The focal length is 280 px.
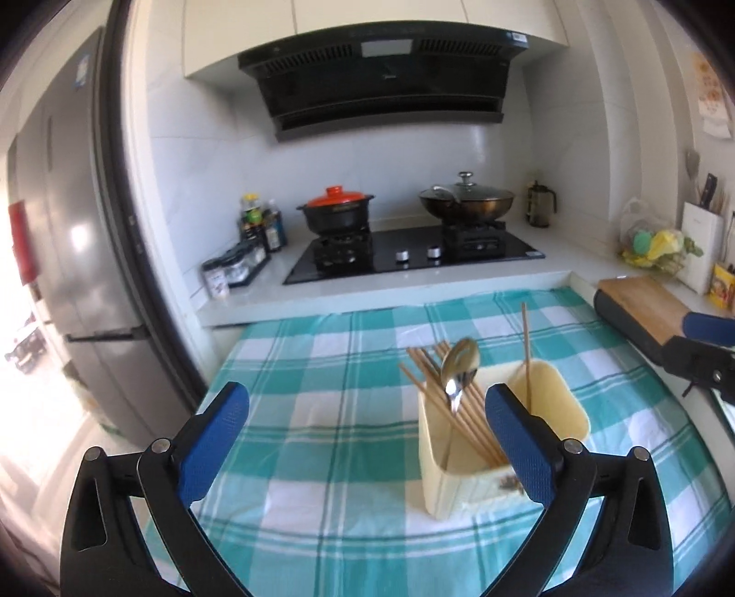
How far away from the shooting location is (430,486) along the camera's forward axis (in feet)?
0.765

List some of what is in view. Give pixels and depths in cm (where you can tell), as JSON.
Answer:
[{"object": "cream utensil holder", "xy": [459, 487], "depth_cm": 18.9}, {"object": "red-lidded pot", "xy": [337, 211], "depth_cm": 79.6}, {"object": "lidded wok", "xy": [466, 199], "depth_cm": 70.7}, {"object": "black gas hob", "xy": [413, 256], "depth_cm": 78.9}, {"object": "metal spoon", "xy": [459, 362], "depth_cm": 25.7}, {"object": "steel fridge", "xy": [69, 229]}]

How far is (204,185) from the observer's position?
0.743m

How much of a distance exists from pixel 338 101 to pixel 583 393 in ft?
3.485

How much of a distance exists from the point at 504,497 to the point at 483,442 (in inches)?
2.71

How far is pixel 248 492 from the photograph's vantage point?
295mm

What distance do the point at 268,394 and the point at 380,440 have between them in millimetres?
223

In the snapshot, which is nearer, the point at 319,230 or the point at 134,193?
the point at 134,193

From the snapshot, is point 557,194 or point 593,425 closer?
point 593,425

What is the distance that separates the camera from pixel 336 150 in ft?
3.297

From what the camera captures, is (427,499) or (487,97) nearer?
(427,499)

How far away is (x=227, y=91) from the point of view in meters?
0.810

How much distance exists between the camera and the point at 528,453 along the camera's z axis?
68mm

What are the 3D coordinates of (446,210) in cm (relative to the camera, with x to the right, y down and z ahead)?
(23.4, -27.1, 76.4)

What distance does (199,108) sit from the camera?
653mm

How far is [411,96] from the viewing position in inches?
30.99

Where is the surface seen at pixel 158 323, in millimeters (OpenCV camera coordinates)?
(-563, 54, 623)

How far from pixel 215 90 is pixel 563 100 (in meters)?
1.276
